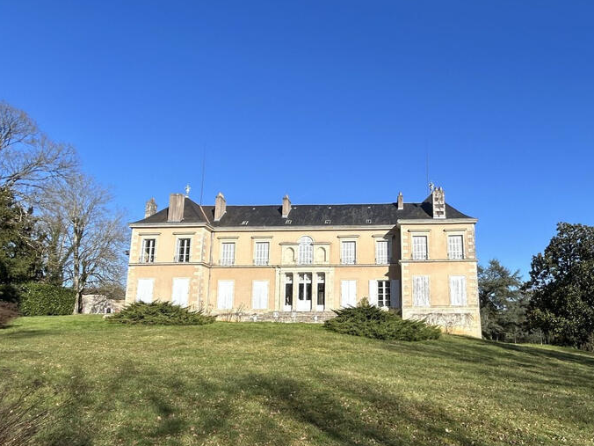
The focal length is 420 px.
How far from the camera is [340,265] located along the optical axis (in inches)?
1135

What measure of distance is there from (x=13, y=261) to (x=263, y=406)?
25099 mm

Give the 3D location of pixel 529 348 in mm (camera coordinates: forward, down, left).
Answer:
(19560, 6629, -12219)

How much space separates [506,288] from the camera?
35.2 m

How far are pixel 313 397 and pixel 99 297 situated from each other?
3469 cm

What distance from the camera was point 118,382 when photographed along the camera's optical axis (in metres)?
9.26

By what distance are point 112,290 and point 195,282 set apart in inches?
575

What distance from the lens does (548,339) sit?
26.3m

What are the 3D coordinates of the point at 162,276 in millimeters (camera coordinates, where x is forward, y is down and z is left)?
(30394, 3850, 8651)

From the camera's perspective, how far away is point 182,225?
101 feet

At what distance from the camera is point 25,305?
2913 centimetres

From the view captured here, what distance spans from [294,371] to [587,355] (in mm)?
16290

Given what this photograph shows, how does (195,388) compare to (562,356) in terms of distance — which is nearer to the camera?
(195,388)

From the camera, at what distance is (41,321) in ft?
82.8

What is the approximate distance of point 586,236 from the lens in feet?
83.5

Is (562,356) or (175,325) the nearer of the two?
(562,356)

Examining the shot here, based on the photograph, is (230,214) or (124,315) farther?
(230,214)

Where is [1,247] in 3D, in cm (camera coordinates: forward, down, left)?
(2634, 159, 1558)

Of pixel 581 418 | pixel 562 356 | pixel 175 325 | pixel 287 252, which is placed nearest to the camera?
pixel 581 418

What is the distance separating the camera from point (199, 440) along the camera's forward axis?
19.0 ft

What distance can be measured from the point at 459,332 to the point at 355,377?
685 inches

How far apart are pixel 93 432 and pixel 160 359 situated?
6.34 meters

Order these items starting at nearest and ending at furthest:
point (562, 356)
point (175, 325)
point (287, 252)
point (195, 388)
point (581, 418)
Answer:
point (581, 418) < point (195, 388) < point (562, 356) < point (175, 325) < point (287, 252)
